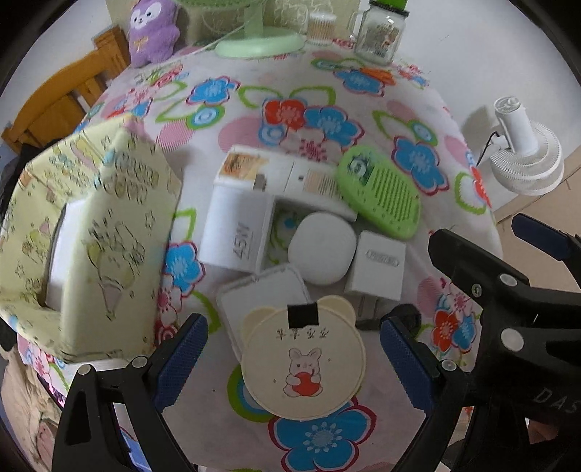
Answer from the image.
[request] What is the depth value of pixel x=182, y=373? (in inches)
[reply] About 3.1 inches.
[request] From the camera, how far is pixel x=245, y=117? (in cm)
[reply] About 21.9 centimeters.
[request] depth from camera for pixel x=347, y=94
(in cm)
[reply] About 24.4 centimeters.
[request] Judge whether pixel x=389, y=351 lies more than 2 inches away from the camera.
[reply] Yep.
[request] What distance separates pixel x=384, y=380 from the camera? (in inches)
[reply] About 5.9 inches.
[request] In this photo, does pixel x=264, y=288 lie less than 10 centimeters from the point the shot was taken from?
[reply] Nope.
